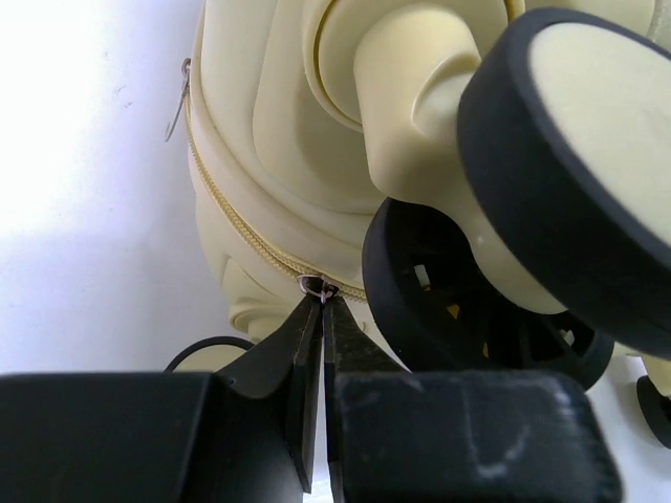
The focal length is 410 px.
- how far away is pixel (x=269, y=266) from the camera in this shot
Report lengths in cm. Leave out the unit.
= 17.6
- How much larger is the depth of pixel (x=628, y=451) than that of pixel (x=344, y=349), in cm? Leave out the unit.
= 20.0
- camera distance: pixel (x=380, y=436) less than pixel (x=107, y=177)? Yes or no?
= Yes.
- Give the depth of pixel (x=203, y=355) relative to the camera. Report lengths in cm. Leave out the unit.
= 22.7
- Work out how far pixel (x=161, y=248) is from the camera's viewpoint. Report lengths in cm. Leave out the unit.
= 25.4
